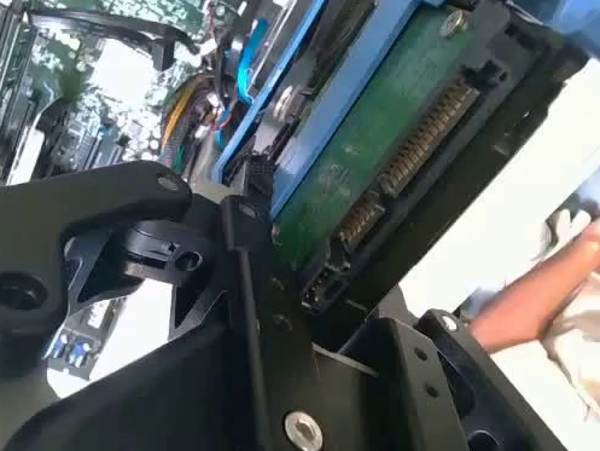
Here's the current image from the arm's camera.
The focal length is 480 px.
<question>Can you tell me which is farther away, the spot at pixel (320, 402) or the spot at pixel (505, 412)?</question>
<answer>The spot at pixel (505, 412), it's more distant.</answer>
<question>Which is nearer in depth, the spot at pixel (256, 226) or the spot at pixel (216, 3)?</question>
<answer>It looks like the spot at pixel (256, 226) is nearer.</answer>
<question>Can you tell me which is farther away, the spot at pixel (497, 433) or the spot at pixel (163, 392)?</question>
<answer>The spot at pixel (497, 433) is more distant.</answer>
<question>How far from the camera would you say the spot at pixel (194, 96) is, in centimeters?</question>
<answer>It's 34.9 centimetres away.</answer>
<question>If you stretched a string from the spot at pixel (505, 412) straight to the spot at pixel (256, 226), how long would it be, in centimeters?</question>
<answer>That's roughly 6.3 centimetres.</answer>
